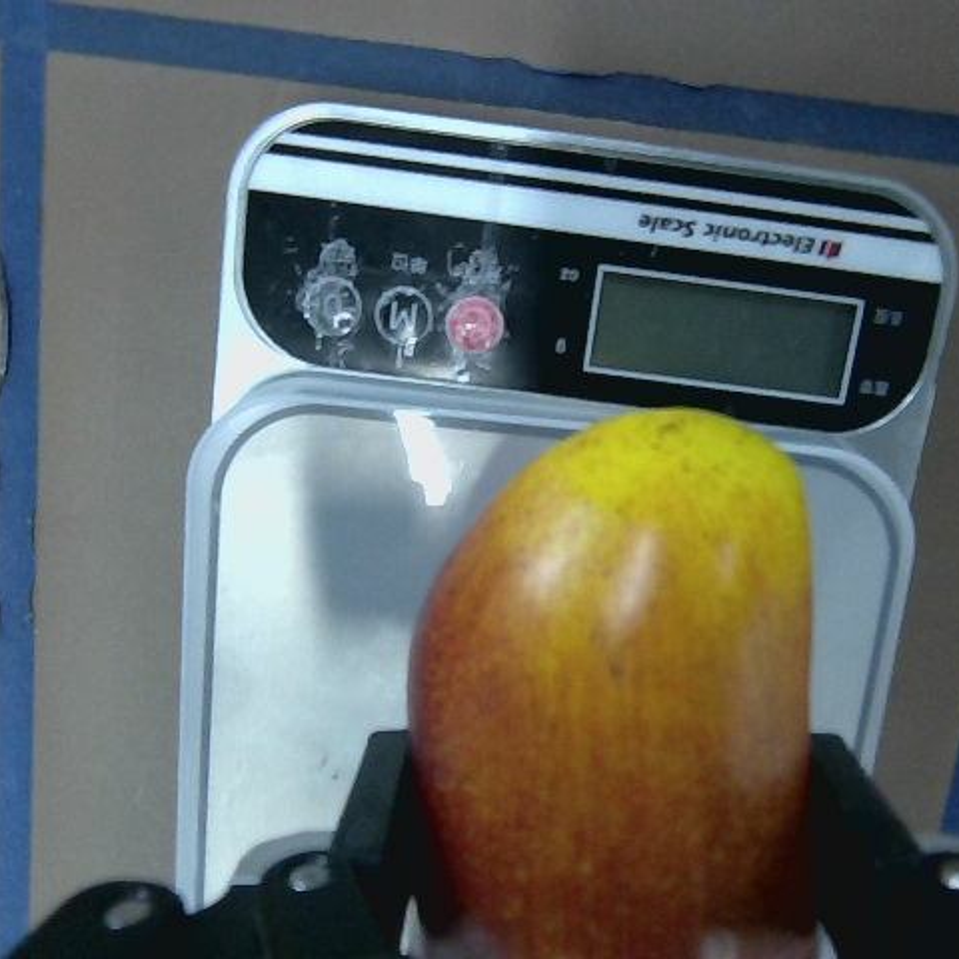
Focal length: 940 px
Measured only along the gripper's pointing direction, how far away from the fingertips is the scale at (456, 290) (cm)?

~5.0 centimetres

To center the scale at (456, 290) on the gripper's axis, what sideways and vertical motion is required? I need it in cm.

Left by 2.7 centimetres / up by 6.9 centimetres

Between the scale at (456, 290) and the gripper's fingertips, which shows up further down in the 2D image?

The gripper's fingertips

